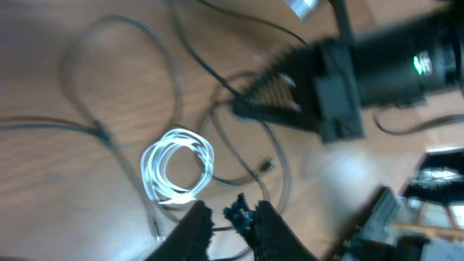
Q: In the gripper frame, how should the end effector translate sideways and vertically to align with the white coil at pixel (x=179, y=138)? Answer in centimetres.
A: Move the gripper 8.6cm to the left and 10.3cm down.
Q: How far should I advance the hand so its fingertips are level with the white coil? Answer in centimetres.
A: Approximately 26.1cm.
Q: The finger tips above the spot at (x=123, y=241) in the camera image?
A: Yes.
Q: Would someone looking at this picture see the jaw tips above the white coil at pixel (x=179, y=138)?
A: No.
